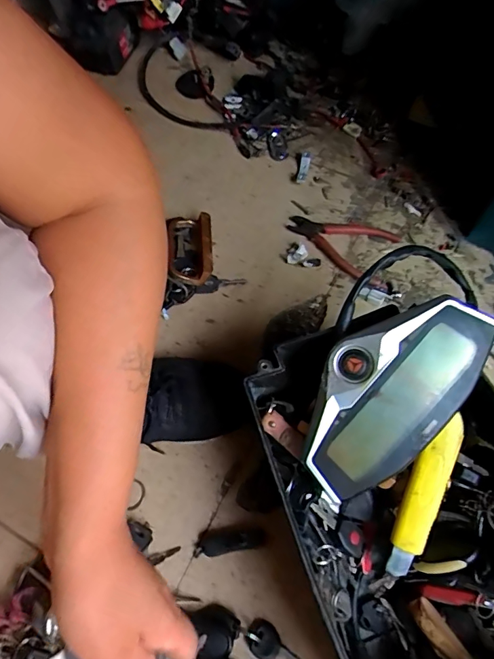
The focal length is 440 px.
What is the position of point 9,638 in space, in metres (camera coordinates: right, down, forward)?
(-0.216, 0.280, 0.403)

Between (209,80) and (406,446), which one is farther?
(209,80)

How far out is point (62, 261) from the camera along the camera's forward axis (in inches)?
9.46

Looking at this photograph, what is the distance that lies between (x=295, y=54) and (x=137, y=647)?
2.641ft

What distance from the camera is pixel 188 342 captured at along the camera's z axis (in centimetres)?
54.6

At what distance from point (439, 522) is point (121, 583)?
29.5 cm

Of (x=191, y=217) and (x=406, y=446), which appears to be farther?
(x=191, y=217)

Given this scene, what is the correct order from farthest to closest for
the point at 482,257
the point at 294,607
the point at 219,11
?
the point at 219,11 > the point at 482,257 > the point at 294,607

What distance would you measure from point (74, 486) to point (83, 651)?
3.54 inches

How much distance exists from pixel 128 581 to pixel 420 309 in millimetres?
292

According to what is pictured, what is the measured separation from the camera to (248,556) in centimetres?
45.0

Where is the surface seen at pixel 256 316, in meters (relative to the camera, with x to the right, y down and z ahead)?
(0.012, -0.016, 0.562)

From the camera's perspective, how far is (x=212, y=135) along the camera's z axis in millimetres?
681

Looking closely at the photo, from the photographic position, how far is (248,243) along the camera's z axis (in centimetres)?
60.7

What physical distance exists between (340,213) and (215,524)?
430mm

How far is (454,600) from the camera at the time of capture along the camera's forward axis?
1.271ft

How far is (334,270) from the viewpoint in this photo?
0.579m

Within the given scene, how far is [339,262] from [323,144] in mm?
212

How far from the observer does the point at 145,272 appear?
0.256 metres

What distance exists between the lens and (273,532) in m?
0.458

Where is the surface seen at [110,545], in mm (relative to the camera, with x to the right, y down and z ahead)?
(-77, 122, 252)

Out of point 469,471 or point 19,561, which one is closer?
point 469,471

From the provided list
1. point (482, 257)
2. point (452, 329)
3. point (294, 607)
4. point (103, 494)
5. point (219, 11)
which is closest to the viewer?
point (103, 494)
